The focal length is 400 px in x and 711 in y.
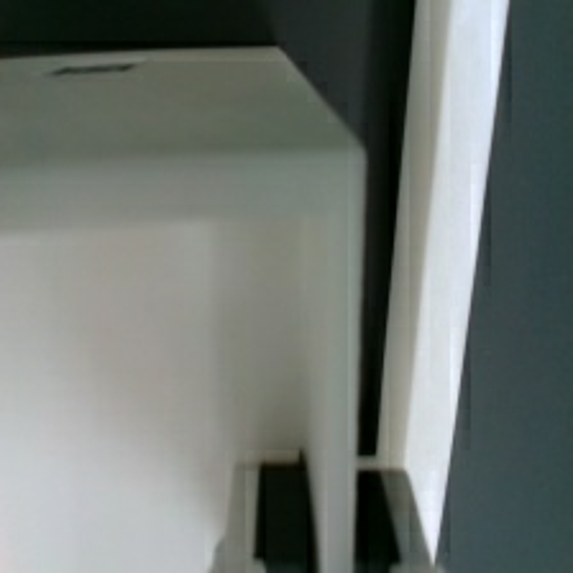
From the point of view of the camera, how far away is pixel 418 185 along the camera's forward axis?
0.521 ft

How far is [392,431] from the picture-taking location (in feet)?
0.60

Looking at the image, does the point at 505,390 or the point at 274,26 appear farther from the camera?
the point at 505,390

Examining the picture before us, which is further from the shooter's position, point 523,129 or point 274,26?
point 523,129

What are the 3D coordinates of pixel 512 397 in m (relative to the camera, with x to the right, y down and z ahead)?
(0.112, 0.033, 0.205)

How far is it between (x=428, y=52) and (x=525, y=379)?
4.50 inches

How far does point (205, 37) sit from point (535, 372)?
181 millimetres

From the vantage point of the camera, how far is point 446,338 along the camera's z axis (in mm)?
159

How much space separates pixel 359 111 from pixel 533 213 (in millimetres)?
88

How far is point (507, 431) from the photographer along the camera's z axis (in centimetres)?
20.9

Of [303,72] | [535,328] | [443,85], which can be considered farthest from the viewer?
[535,328]

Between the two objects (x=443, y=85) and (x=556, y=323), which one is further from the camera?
(x=556, y=323)

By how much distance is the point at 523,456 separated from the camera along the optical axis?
0.701 feet

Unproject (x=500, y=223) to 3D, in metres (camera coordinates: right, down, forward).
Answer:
(0.096, -0.015, 0.185)

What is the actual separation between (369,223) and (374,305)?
2.3 cm

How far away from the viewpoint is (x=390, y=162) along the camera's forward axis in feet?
0.57

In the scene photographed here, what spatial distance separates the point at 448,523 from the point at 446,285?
9.7 cm

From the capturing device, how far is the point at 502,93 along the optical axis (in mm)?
173

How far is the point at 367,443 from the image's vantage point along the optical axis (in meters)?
0.20

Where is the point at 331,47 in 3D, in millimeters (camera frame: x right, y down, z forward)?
(16, -53, 161)

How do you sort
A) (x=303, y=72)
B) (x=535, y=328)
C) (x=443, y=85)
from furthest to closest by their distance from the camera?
(x=535, y=328) > (x=303, y=72) > (x=443, y=85)

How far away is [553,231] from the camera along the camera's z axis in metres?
0.19

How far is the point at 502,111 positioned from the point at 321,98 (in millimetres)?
81
